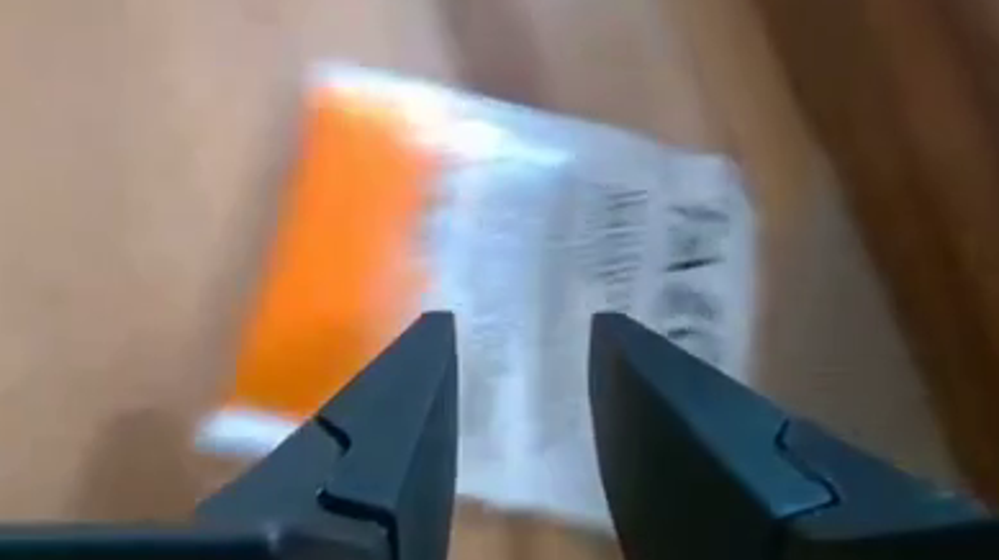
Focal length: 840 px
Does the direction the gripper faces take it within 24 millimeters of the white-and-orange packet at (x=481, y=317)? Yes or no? yes
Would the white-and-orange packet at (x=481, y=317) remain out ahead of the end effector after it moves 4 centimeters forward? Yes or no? no
